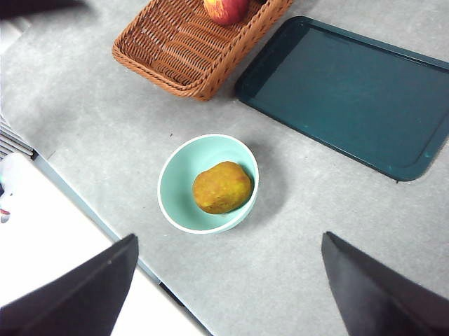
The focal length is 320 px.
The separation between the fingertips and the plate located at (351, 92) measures 346 millimeters.
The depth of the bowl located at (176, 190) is 380 millimeters.
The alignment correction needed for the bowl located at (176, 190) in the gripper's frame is 65 millimeters left and 91 millimeters down.
